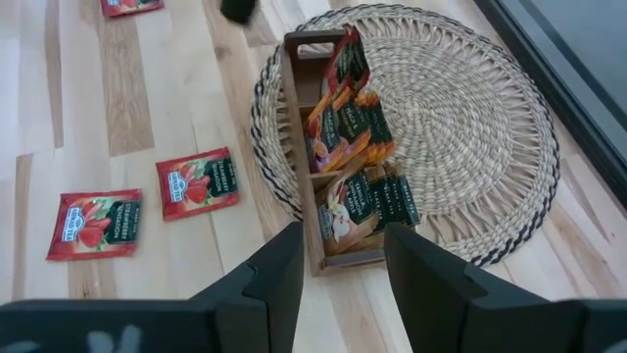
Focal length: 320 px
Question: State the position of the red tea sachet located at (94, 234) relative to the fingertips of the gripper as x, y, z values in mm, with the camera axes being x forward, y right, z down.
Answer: [187, -218, 34]

